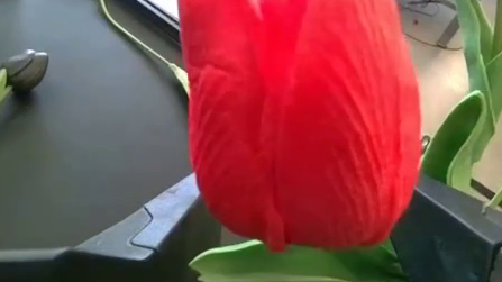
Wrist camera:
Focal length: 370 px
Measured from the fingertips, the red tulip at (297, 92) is 0.052 metres away.
